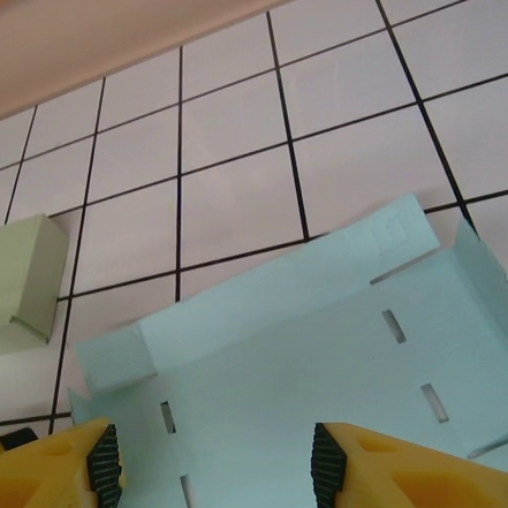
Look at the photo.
Would the gripper's fingertips be short of the paper box seen at (387, 333) after a 6.5 cm push forward?
A. No B. Yes
B
On which side of the gripper's jaws does the paper box seen at (387, 333) appear in the photo, left or right?
A. left B. right
B
